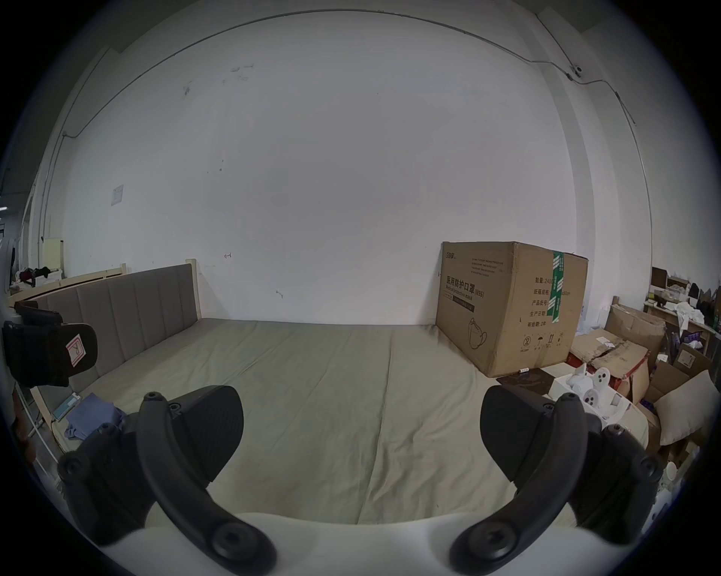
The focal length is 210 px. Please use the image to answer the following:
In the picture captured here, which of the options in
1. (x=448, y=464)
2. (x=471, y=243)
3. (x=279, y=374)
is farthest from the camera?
(x=471, y=243)

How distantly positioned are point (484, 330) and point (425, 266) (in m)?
0.55

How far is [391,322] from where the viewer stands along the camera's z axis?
1230mm

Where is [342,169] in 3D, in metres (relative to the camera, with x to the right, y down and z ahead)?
(-0.096, -0.649, 1.048)

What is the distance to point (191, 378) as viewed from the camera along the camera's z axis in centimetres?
53.8

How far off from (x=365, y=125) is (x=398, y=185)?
42.0cm

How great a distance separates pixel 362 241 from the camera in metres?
1.14

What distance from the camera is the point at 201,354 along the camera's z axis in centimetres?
70.0

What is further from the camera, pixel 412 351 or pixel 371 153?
pixel 371 153

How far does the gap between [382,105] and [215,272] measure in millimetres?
1430

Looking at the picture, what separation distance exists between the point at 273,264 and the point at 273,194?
1.291ft

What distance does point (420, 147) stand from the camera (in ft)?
3.38

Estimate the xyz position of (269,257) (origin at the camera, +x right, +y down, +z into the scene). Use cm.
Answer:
(-50.7, -17.6, 112.1)

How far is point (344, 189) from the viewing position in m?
1.07

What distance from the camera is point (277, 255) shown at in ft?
3.69

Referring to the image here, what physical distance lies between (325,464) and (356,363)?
0.45m

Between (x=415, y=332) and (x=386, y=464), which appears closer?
(x=386, y=464)

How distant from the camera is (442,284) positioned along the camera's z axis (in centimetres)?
116.8

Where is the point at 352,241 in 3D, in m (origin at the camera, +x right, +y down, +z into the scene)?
(-0.041, -0.252, 1.132)

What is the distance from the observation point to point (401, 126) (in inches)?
39.30

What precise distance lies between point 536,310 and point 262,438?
0.94 metres

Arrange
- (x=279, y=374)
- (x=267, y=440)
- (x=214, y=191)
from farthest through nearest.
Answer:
(x=214, y=191)
(x=279, y=374)
(x=267, y=440)
